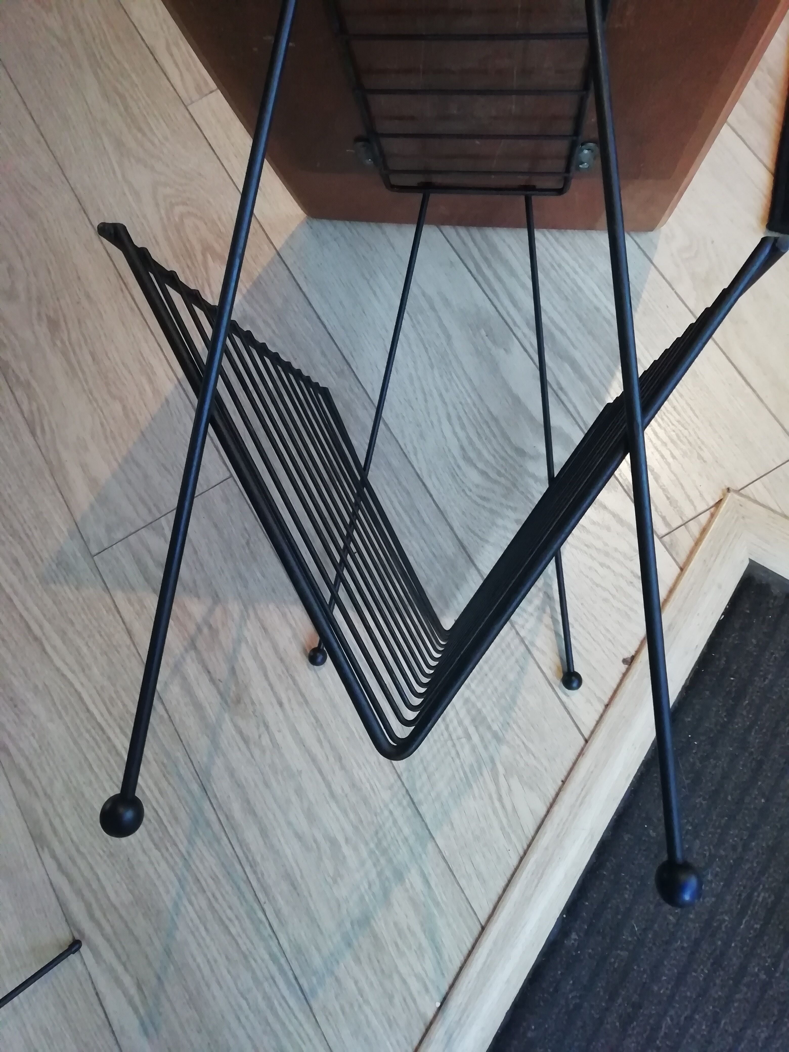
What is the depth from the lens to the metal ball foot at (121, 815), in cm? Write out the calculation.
Edges: (99, 815), (143, 815)
True size across the view ~ 2.2 cm
Apparent size = 143 - 99 = 44 px
Focal length ~ 790 px
Depth = focal length * true size / apparent size = 790 * 2.2 / 44 = 39.5 cm
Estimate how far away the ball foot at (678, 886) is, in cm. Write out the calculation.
Edges: (678, 862), (678, 907)
True size across the view ~ 2.1 cm
Apparent size = 907 - 862 = 45 px
Depth = focal length * true size / apparent size = 790 * 2.1 / 45 = 36.9 cm
